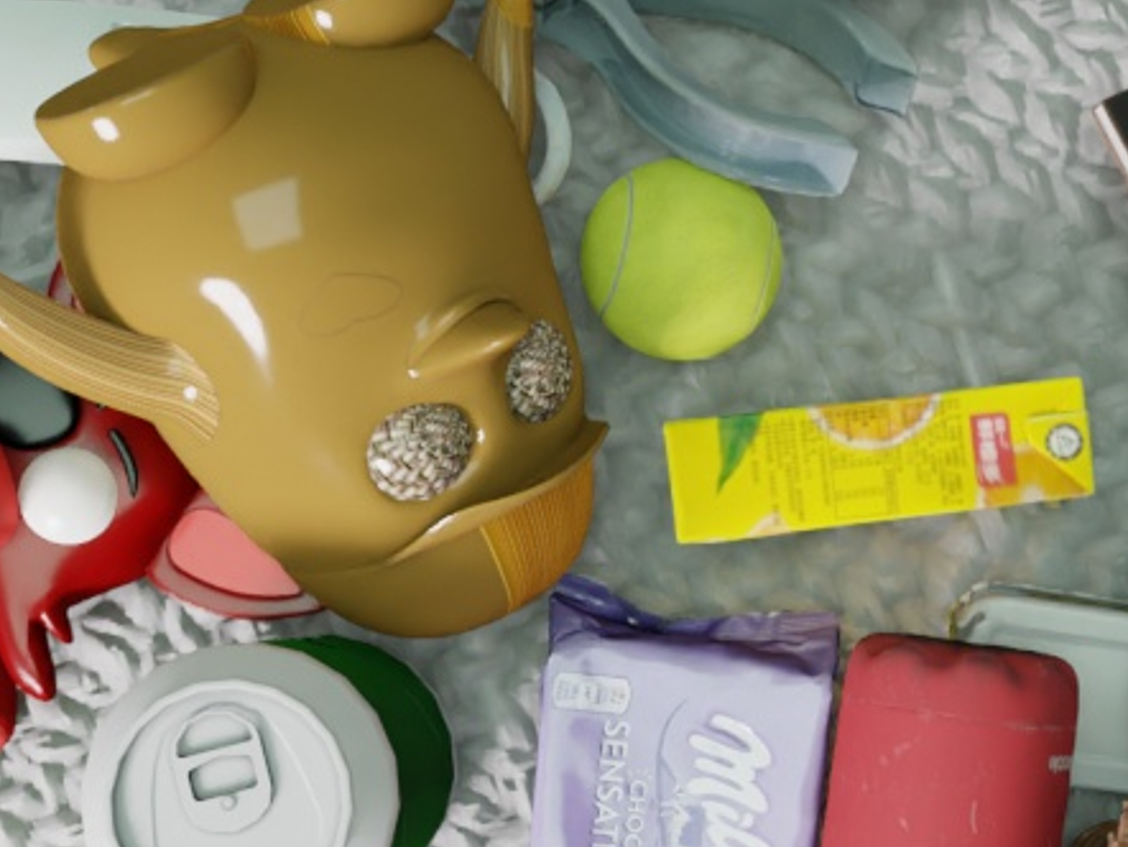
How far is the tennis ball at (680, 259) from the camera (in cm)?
75.9
